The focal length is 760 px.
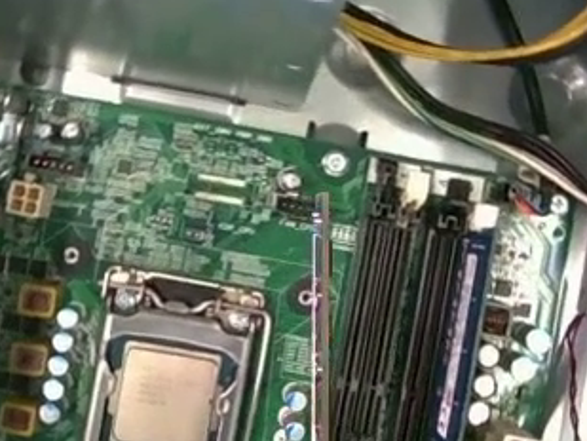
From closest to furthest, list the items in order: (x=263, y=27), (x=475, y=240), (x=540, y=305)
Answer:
(x=263, y=27)
(x=475, y=240)
(x=540, y=305)

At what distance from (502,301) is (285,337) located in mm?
70

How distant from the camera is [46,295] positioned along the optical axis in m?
0.231

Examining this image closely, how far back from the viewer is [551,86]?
0.255m

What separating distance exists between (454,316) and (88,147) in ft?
0.409

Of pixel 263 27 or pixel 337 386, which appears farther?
pixel 337 386

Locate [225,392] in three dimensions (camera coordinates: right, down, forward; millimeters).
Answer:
(-21, 53, 234)

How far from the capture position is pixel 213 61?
185 mm

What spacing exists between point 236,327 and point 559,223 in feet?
0.357

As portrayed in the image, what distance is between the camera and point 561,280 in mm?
246

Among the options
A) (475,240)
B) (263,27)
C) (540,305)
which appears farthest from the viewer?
(540,305)

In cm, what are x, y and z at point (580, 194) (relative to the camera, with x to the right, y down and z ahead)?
(8.8, -0.8, 23.3)

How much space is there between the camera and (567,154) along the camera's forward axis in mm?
255

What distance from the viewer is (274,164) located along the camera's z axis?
24.0cm

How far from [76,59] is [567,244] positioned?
0.164 meters

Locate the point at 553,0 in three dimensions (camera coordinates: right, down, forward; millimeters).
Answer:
(88, -75, 254)

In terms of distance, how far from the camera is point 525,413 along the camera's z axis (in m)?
0.240

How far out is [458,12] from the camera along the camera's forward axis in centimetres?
25.2

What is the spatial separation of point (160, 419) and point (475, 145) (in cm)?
13.0

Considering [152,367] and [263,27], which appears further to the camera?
[152,367]

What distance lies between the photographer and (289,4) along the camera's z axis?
11.9 cm

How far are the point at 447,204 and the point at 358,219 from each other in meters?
0.028

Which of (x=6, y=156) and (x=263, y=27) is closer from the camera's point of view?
(x=263, y=27)
